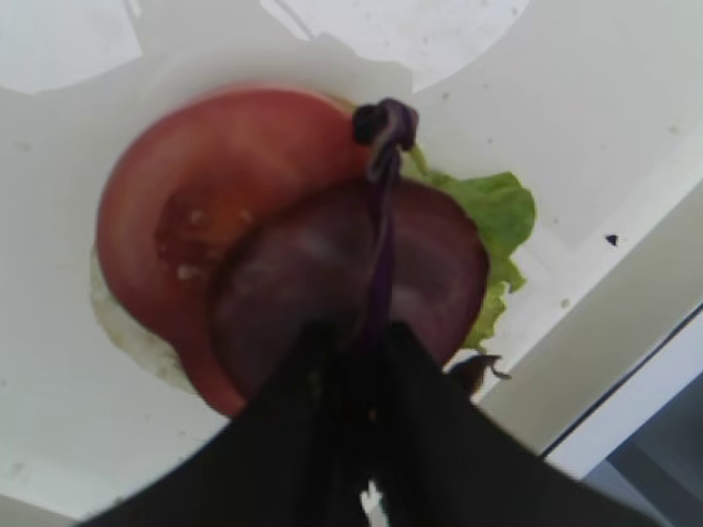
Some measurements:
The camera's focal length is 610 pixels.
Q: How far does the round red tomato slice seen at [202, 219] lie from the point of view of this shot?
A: 12.2 centimeters or so.
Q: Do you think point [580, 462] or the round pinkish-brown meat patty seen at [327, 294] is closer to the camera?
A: The round pinkish-brown meat patty seen at [327, 294] is closest.
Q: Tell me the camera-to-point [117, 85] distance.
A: Estimated at 13.4 centimeters.
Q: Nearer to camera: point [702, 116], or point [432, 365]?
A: The nearer one is point [432, 365].
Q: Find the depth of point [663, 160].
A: 17.3 centimeters from the camera.
